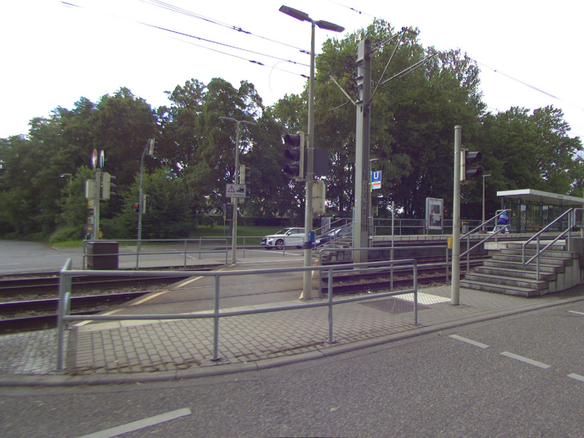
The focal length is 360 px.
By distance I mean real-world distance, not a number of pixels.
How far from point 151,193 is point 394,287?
2428cm

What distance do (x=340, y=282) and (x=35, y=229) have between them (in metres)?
47.6

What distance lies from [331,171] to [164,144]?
20.0 m

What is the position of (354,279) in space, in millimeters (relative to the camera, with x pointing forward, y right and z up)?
(10170, 1802, -1668)

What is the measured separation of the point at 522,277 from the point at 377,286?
3.21 metres

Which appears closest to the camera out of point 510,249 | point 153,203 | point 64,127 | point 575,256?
point 575,256

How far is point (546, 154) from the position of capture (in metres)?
46.9

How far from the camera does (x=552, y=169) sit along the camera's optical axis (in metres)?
48.9

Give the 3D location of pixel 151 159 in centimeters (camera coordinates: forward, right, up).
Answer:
(4186, -1599, 649)

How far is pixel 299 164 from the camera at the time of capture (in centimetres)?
679

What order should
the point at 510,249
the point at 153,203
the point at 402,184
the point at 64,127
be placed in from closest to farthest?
the point at 510,249, the point at 153,203, the point at 402,184, the point at 64,127

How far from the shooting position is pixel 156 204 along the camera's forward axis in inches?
1162

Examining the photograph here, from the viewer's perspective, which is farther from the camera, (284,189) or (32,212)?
(32,212)

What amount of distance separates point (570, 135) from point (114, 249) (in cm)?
5593

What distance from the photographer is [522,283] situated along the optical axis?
7.46m

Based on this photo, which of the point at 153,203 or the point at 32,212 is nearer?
the point at 153,203

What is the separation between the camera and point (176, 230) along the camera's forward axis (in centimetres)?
3058

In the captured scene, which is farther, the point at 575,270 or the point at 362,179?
the point at 362,179

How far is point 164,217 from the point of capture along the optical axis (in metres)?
33.2

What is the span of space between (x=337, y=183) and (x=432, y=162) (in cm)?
975

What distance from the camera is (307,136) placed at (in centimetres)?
675

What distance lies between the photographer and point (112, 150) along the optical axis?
38759mm

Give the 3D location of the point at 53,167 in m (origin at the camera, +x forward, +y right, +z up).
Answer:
(37.48, -24.02, 4.97)
